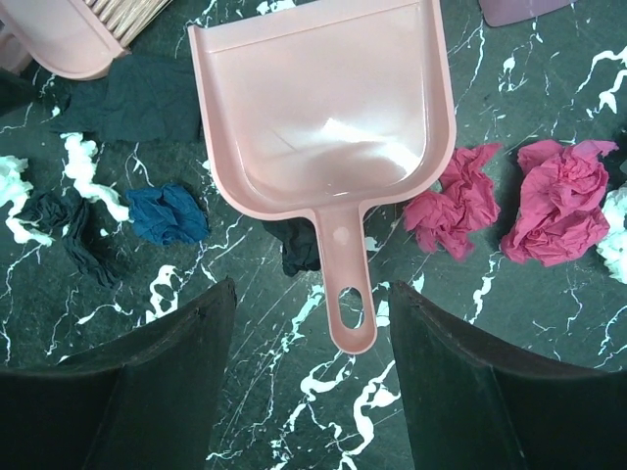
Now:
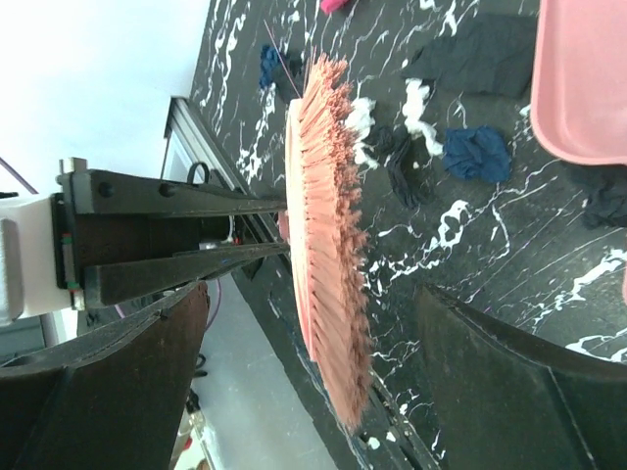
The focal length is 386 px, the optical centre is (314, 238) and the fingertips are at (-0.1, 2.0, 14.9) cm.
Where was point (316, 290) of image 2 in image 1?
out of view
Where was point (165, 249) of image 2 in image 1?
out of view
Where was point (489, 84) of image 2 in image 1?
[161, 131]
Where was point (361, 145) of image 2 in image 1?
[16, 221]
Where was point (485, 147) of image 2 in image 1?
[176, 206]
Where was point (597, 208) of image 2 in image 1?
[292, 257]
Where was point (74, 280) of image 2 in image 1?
out of view
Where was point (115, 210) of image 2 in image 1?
out of view
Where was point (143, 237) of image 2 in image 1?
out of view
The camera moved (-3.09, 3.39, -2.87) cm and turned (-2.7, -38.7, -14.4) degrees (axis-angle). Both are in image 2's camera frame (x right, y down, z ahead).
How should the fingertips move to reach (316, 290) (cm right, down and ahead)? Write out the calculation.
Same point in image 1: out of view, so can't triangulate
Depth by eye ≈ 16.5 cm
Right of the camera = (x - centre x) × depth / focal length = (316 - 314) × 16.5 / 386 = 0.1 cm
Down from the camera = (y - centre y) × depth / focal length = (290 - 238) × 16.5 / 386 = 2.2 cm
Offset = (right, down, depth) - fingertips = (0.1, 2.2, 16.5) - (-0.1, 2.0, 14.9) = (0.2, 0.2, 1.6) cm
Is that point where the fingertips would close? maybe
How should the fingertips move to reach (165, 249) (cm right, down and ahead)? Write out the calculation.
Same point in image 1: out of view, so can't triangulate
Depth by eye ≈ 24.3 cm
Right of the camera = (x - centre x) × depth / focal length = (165 - 314) × 24.3 / 386 = -9.4 cm
Down from the camera = (y - centre y) × depth / focal length = (249 - 238) × 24.3 / 386 = 0.7 cm
Offset = (right, down, depth) - fingertips = (-9.4, 0.7, 24.3) - (-0.1, 2.0, 14.9) = (-9.3, -1.3, 9.4) cm
Is that point where the fingertips would close? no
